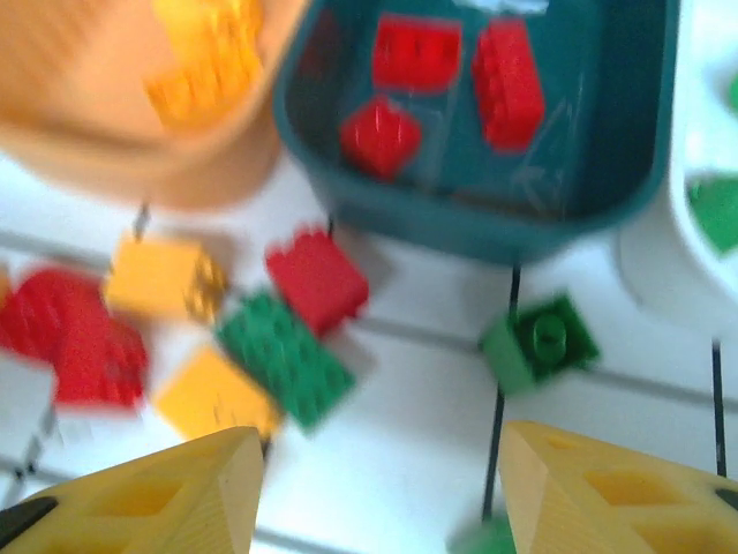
[request] Along the line the hand is pointing, how far ahead of the fingertips does the red block seen at (318, 282) lie?
[reply] about 11 cm
[request] Please say if the yellow brick seen at (170, 279) is on the left or right of the tool.
[reply] left
[request] How far back from the lens is the green brick seen at (265, 339)?
[reply] about 20 cm
[request] To get my fingers lined up with the green brick seen at (265, 339), which way and how far do I move sideways?
[reply] left 5 cm
